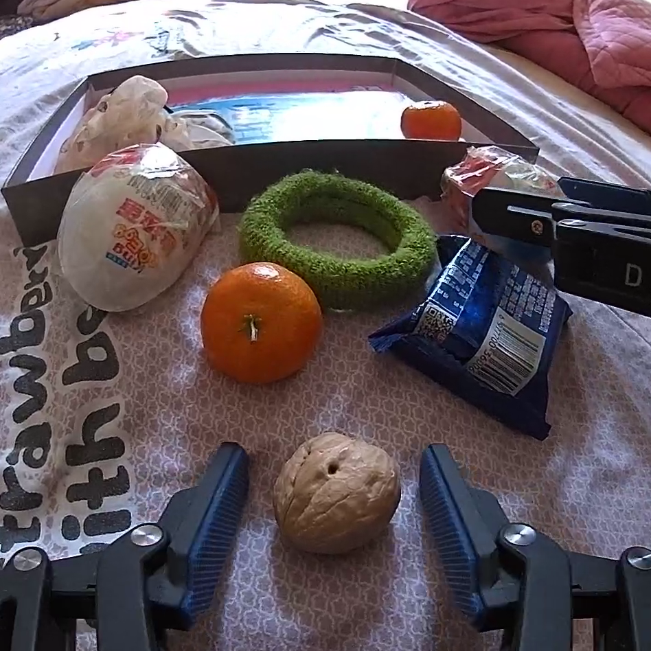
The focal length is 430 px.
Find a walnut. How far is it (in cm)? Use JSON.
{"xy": [335, 493], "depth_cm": 9.5}
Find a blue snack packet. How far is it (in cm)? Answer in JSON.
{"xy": [482, 325], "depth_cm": 13.5}
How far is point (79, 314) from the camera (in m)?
0.140
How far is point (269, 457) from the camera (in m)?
0.122
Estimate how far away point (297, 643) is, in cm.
8.6
